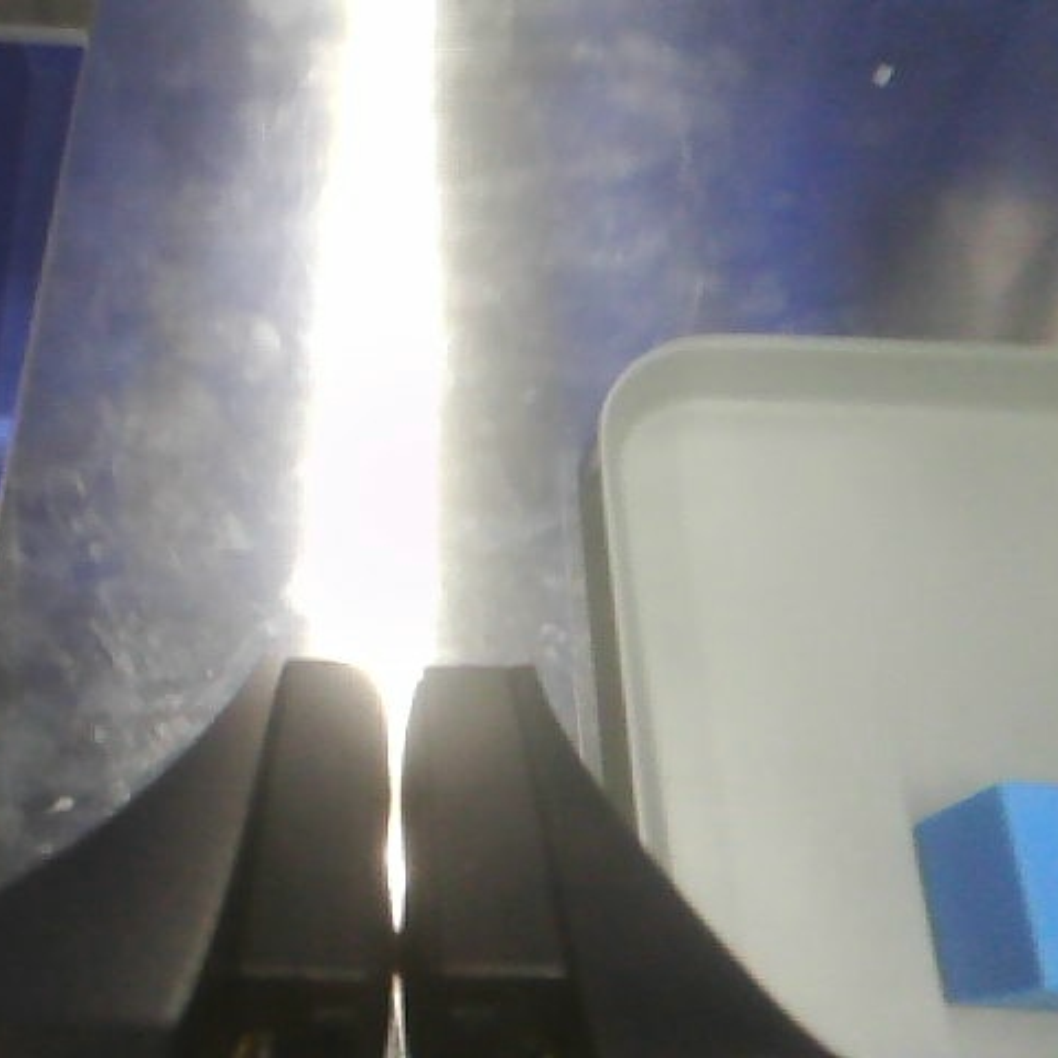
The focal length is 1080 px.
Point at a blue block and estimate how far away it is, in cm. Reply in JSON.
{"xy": [1008, 858], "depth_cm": 20.1}
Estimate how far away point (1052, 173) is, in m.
0.340
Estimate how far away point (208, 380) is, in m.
0.287
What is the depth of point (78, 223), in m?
0.311
